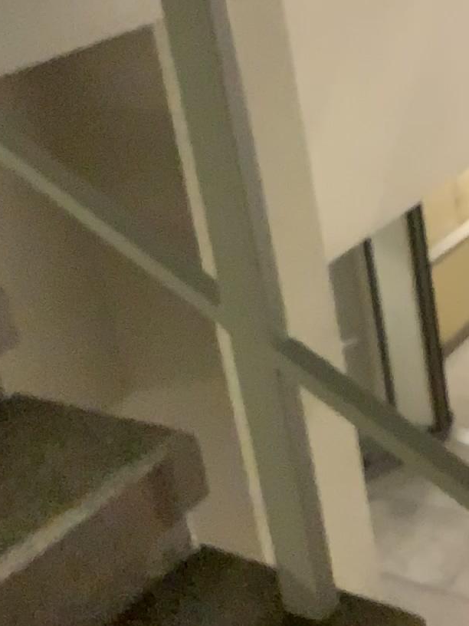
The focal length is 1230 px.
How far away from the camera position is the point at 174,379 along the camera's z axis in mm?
2609

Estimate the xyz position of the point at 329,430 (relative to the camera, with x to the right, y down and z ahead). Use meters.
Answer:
(0.10, 0.12, 1.27)

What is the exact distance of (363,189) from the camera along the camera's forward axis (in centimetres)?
321

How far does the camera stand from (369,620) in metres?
1.38

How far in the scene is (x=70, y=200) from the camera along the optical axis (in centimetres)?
140

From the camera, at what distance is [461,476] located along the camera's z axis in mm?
1165

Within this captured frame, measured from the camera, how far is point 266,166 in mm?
2584

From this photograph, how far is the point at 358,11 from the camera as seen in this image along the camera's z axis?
3.17m

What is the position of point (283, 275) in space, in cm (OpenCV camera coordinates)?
(11, -8, 270)

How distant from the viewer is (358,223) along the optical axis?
320 centimetres

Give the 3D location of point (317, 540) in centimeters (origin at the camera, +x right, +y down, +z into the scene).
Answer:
(9, 24, 133)

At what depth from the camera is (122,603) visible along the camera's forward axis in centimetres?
143
